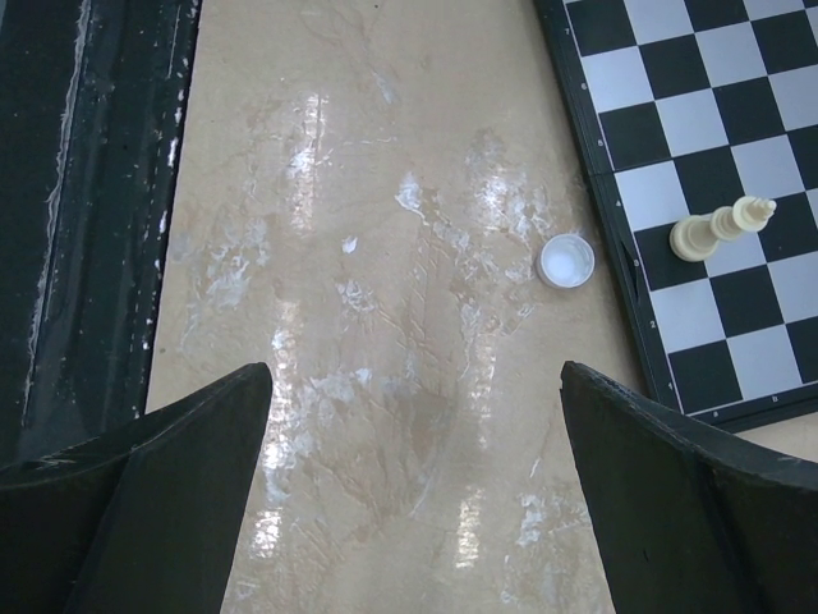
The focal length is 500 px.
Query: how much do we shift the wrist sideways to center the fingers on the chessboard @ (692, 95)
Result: 16.1 cm to the right
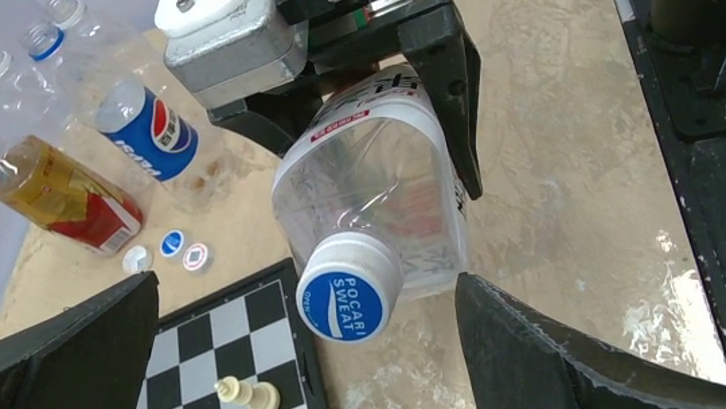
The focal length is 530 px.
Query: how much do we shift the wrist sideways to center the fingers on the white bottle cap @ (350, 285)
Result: 1.3 cm to the right
